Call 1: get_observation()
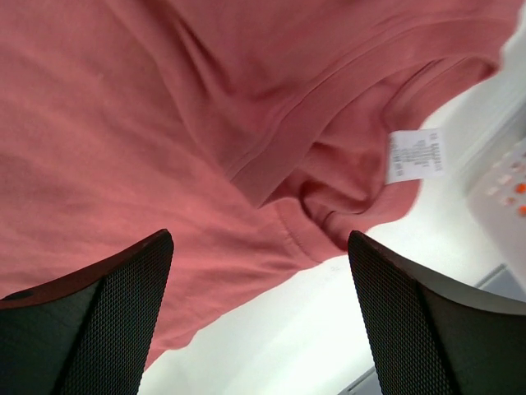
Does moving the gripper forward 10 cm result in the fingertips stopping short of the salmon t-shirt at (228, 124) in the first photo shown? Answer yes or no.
no
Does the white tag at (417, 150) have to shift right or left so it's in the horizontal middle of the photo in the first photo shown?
left
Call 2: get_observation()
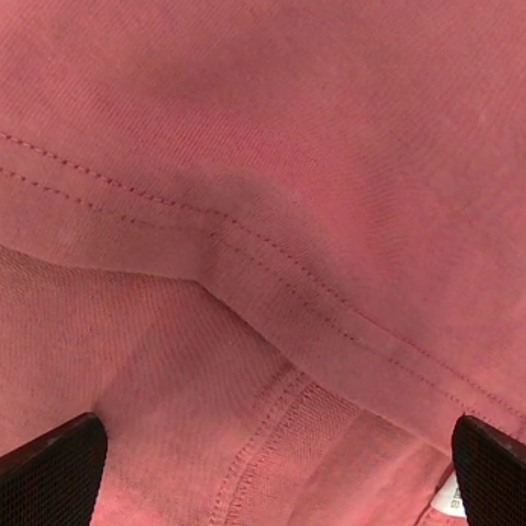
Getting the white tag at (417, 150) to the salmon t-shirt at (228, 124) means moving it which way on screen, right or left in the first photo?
left
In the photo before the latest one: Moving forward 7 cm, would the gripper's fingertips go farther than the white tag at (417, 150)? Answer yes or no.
yes
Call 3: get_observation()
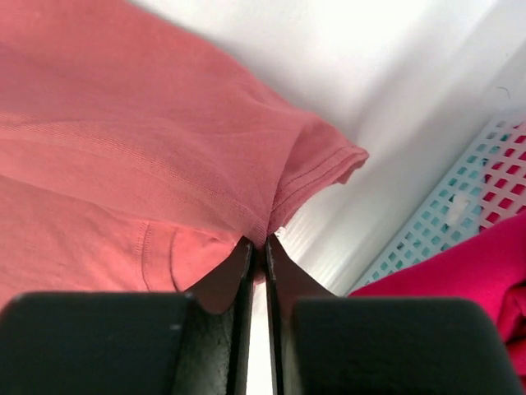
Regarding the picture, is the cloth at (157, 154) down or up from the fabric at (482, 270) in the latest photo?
up
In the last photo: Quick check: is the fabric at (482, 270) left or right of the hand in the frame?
right
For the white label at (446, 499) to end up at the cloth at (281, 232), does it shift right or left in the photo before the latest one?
left
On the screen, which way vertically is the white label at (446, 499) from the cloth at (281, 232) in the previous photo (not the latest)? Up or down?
down
